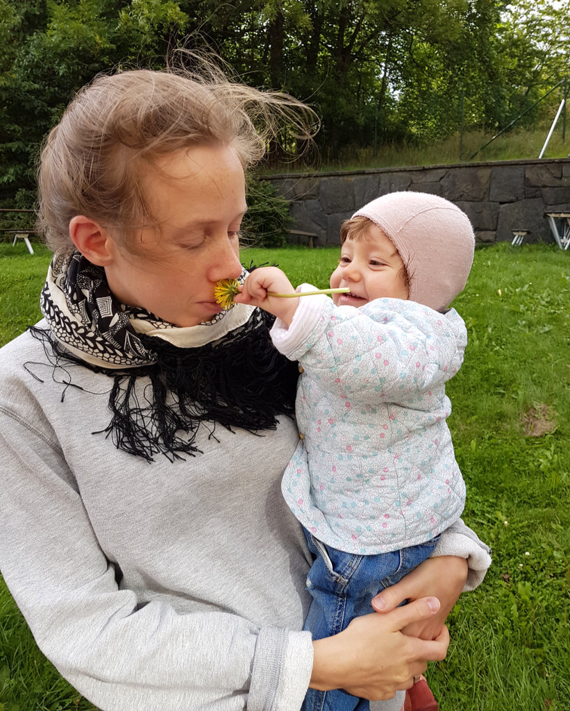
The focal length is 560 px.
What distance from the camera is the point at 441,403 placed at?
1369 mm

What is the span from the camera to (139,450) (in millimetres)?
1152

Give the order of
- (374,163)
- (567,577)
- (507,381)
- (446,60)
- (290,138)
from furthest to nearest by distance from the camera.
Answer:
1. (446,60)
2. (374,163)
3. (507,381)
4. (567,577)
5. (290,138)

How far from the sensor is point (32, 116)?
1354 centimetres

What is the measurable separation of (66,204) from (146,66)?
0.85 meters

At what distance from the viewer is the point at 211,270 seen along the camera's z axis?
1176 millimetres

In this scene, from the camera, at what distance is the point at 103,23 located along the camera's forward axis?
13.1 metres

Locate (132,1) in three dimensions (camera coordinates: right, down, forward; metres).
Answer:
(-3.49, -8.14, 12.83)

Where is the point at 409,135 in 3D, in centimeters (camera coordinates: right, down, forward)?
(324, -571, 1446)

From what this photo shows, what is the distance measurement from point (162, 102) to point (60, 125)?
11.5 inches

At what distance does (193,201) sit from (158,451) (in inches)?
20.3

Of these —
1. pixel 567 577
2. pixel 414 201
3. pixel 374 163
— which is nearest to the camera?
pixel 414 201

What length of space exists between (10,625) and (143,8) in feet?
44.4

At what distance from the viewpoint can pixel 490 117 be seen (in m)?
14.1

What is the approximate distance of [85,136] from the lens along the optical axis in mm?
1125

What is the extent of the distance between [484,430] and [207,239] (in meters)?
2.93

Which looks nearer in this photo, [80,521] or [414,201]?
[80,521]

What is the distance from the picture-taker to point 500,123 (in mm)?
13469

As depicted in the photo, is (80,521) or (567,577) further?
(567,577)

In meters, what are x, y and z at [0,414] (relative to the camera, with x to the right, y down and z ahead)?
(-0.56, 0.11, 1.09)

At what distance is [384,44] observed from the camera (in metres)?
16.8

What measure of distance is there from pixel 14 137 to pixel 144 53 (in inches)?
150

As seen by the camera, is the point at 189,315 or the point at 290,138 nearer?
the point at 189,315
